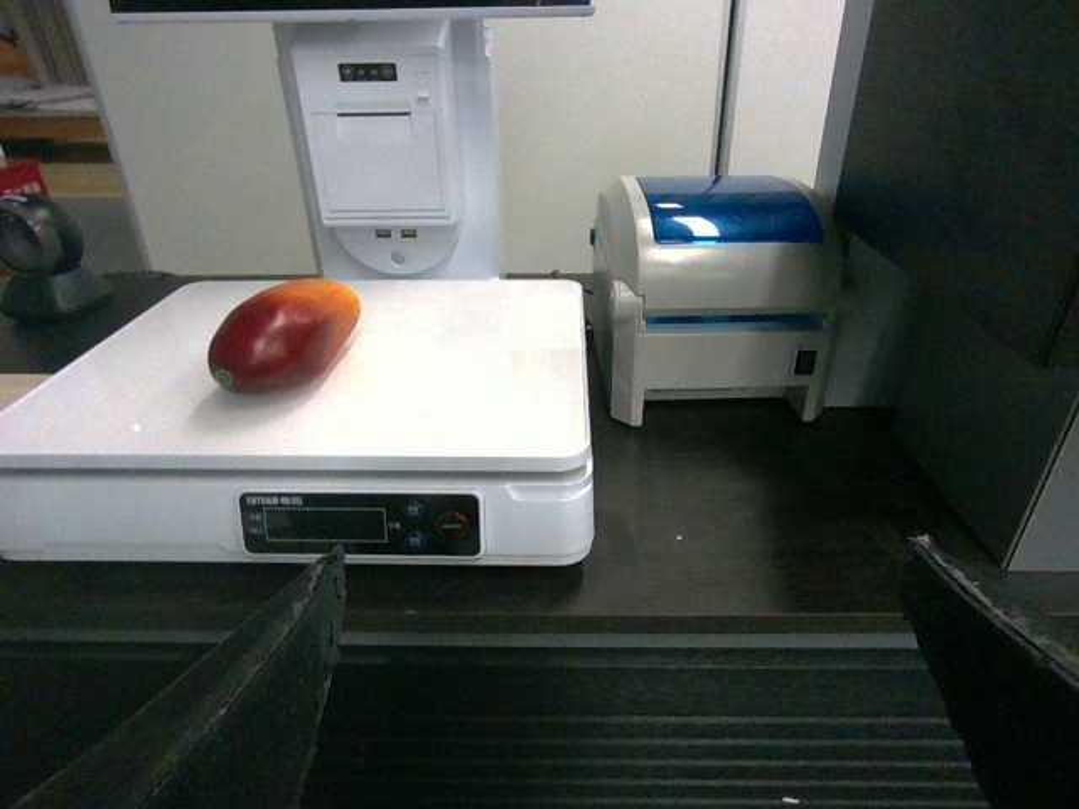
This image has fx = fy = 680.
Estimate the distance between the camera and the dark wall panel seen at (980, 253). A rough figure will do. 324 mm.
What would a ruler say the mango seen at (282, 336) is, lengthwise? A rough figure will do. About 95 mm, I think.
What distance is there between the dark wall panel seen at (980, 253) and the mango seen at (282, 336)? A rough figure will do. Estimated: 367 mm.
